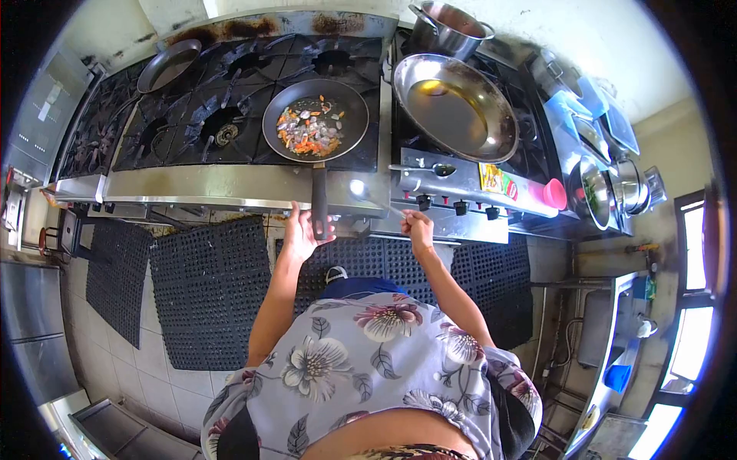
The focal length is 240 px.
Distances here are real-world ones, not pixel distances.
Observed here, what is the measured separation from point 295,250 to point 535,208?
78.1 centimetres

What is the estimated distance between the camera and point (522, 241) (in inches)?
61.81

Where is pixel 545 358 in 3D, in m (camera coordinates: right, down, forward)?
(1.559, 1.021, 1.339)

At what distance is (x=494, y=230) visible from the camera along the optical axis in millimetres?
951

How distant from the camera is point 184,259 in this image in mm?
1204

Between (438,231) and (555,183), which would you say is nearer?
(555,183)

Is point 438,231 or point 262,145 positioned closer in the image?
point 262,145

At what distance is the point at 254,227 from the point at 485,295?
5.125 ft

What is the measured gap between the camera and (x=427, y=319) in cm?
23.8

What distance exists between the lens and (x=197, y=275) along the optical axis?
1.210 metres

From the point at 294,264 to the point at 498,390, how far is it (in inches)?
14.67

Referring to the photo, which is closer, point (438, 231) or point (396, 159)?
point (396, 159)

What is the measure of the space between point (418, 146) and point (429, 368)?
56.0 centimetres

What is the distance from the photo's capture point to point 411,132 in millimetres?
585

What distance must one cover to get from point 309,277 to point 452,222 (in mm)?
823

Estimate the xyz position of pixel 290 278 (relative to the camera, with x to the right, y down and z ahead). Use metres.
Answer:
(-0.125, 0.074, 0.410)

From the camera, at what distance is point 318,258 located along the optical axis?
1.331 metres

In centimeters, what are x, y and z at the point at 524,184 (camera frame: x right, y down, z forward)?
(53.7, -17.2, 62.3)

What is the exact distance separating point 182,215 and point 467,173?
1619 millimetres

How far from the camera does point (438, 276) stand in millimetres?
437

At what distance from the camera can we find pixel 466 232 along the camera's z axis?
919 millimetres
